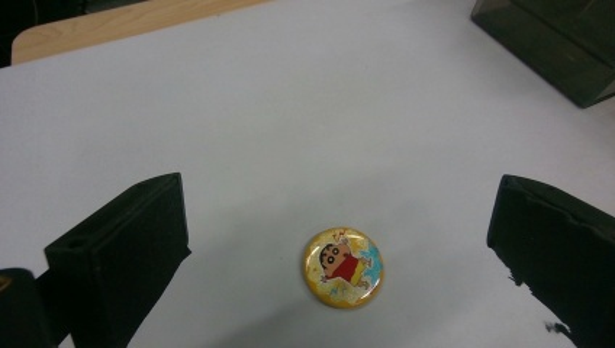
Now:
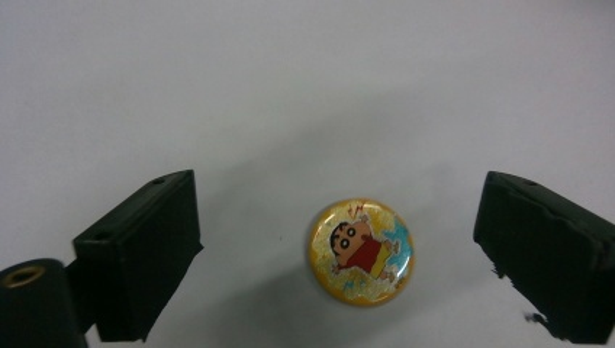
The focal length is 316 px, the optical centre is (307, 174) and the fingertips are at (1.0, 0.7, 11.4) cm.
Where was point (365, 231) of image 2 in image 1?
[346, 250]
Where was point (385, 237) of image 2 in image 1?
[361, 254]
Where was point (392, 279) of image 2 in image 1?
[367, 286]
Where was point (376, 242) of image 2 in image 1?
[354, 259]
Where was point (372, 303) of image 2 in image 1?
[352, 306]
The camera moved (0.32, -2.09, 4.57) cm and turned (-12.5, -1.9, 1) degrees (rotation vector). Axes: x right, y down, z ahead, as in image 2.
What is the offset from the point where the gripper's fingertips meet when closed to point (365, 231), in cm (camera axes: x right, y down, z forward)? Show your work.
Match in image 1: (346, 250)
Lens distortion: small
Corrected for the turn = (346, 250) rotated by (12.5, 1.9, -1) degrees = (356, 179)
Shift in y = 179 − 231 = -52 px
Pixels from centre = 179 − 174 = 5 px
Depth = (focal length × move down − pixels from centre × move ahead) ÷ shift = (316 × (-2.09) − 5 × 4.57) ÷ (-52) = (-660.44 − 22.85) ÷ (-52) = -683.29 ÷ (-52) = 13.1 cm
Right of the camera = (x − centre x) × depth ÷ focal length = (365 − 307) × 13.1 ÷ 316 = 2.4 cm
Down from the camera = (y − centre y) × depth ÷ focal length = (231 − 174) × 13.1 ÷ 316 = 2.4 cm
From the fingertips = (right, down, depth) − fingertips = (2.4, 2.4, 13.1) − (1.0, 0.7, 11.4) = (1.4, 1.7, 1.7) cm
Between the fingers? no
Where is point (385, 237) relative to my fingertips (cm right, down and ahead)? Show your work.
Match in image 1: (361, 254)
Lens distortion: small
Corrected for the turn = (361, 254) rotated by (12.5, 1.9, -1) degrees = (371, 183)
Shift in y = 183 − 237 = -54 px
Pixels from centre = 183 − 174 = 9 px
Depth = (focal length × move down − pixels from centre × move ahead) ÷ shift = (316 × (-2.09) − 9 × 4.57) ÷ (-54) = (-660.44 − 41.13) ÷ (-54) = -701.57 ÷ (-54) = 13.0 cm
Right of the camera = (x − centre x) × depth ÷ focal length = (385 − 307) × 13.0 ÷ 316 = 3.2 cm
Down from the camera = (y − centre y) × depth ÷ focal length = (237 − 174) × 13.0 ÷ 316 = 2.6 cm
From the fingertips = (right, down, depth) − fingertips = (3.2, 2.6, 13.0) − (1.0, 0.7, 11.4) = (2.2, 1.9, 1.6) cm
Between the fingers? no
